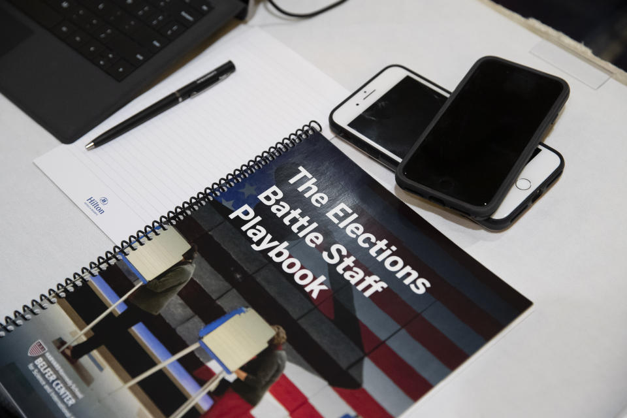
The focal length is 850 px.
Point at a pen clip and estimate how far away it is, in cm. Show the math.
Position in the image: (207, 87)
Opposite edges: (189, 96), (232, 72)
Apparent size = sqrt((232 - 189)^2 + (96 - 72)^2) = 49 px
Physical size ≈ 3.8 cm
Depth = focal length * physical size / apparent size = 850 * 3.8 / 49 = 65.9 cm
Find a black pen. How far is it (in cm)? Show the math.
Position in the image: (164, 104)
Opposite edges: (85, 147), (234, 64)
Apparent size = sqrt((234 - 85)^2 + (147 - 64)^2) = 171 px
Physical size ≈ 13.0 cm
Depth = focal length * physical size / apparent size = 850 * 13.0 / 171 = 64.6 cm
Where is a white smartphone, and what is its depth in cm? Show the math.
Position in the image: (405, 122)
Opposite edges: (349, 96), (543, 191)
Apparent size = sqrt((543 - 349)^2 + (191 - 96)^2) = 216 px
Physical size ≈ 15.7 cm
Depth = focal length * physical size / apparent size = 850 * 15.7 / 216 = 61.8 cm
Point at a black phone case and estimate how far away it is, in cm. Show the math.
Position in the image: (513, 172)
Opposite edges: (429, 200), (561, 78)
Apparent size = sqrt((561 - 429)^2 + (200 - 78)^2) = 180 px
Physical size ≈ 12.1 cm
Depth = focal length * physical size / apparent size = 850 * 12.1 / 180 = 57.1 cm
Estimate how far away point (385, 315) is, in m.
0.556
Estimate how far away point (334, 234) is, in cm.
58.6
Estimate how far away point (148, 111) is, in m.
0.646
